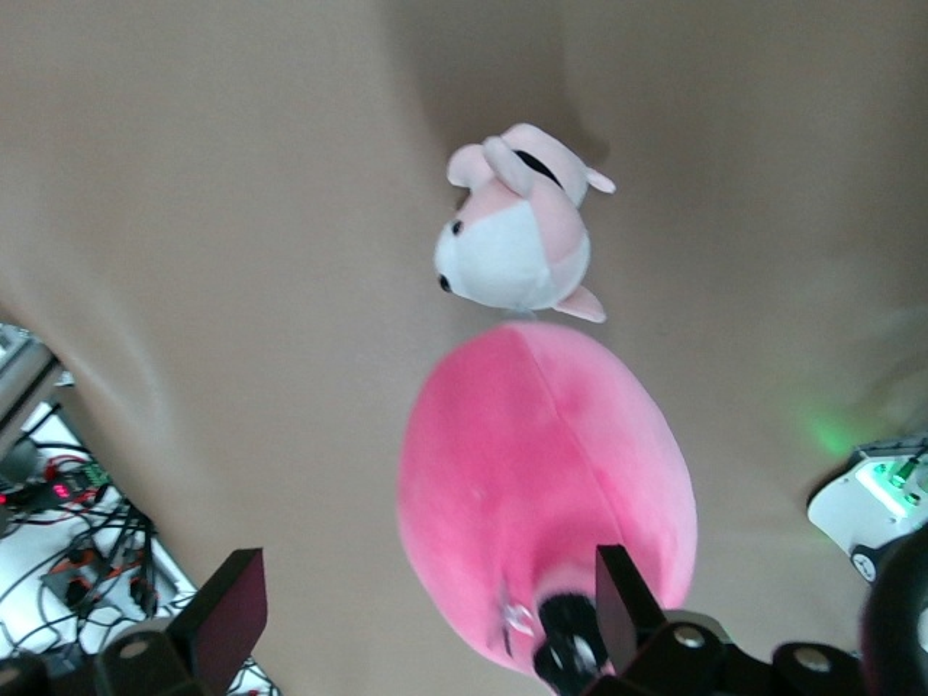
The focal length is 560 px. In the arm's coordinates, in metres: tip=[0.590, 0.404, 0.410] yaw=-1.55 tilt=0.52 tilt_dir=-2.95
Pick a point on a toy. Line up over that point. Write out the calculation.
Toy: at (544, 480)
Spot straight below the gripper: (404, 148)
Offset right in the image: about 0.043 m
Offset up in the image: about -0.014 m
Image right, in the arm's axes = (cos(yaw), sin(yaw)) = (cos(-1.55), sin(-1.55)) = (0.021, -1.000)
Image up, in the arm's axes = (-sin(yaw), cos(yaw)) = (1.000, 0.021)
Move = offset right * image right + offset up * image up = 0.043 * (0.021, -1.000) + (-0.014) * (1.000, 0.021) = (-0.013, -0.043) m
New position = tip + move = (0.590, 0.404) + (-0.013, -0.043) = (0.577, 0.361) m
Distance to move = sqrt((-0.013)^2 + (-0.043)^2) = 0.045 m
Lined up already (within 0.02 m)? 0.045 >= 0.02, so no
